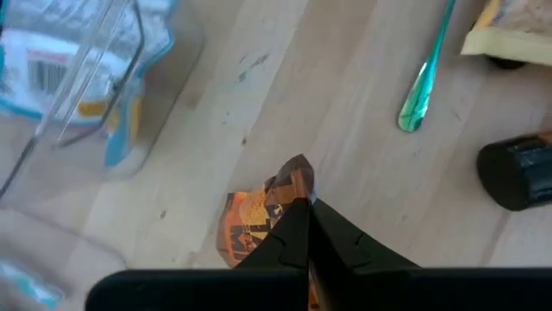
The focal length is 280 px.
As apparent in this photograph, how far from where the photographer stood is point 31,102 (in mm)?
184

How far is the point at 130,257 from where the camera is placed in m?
0.21

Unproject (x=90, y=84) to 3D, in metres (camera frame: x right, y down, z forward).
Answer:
(-0.109, -0.043, 0.161)

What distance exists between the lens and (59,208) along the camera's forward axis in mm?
218

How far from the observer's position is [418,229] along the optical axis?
7.72 inches

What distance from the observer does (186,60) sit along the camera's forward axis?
21.4 cm

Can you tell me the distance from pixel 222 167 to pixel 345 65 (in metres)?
0.12

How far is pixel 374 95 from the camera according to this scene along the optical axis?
20.3 cm

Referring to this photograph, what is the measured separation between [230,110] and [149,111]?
0.207 feet

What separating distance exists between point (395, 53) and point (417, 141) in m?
0.07

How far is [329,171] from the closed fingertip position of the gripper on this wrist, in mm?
98

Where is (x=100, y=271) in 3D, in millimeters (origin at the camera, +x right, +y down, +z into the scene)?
(-137, 87, 212)

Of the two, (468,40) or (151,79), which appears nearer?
(468,40)

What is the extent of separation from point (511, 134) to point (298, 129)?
0.15 meters

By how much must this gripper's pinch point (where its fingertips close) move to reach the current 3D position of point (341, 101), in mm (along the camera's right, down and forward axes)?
(37, -61, 95)

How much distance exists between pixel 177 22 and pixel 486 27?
211 mm

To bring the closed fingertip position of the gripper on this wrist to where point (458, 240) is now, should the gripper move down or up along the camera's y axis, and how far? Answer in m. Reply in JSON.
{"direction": "down", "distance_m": 0.038}

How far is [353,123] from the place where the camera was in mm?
203

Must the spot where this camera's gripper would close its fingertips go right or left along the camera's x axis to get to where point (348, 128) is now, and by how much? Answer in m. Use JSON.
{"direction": "right", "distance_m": 0.041}

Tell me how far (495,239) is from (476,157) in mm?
58

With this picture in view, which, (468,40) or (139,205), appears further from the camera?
(139,205)

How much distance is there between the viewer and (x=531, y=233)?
19.0cm

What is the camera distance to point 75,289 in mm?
213

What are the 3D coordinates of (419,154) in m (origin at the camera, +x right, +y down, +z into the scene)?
(0.101, -0.003, 0.199)

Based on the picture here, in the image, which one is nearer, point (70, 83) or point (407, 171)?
point (70, 83)
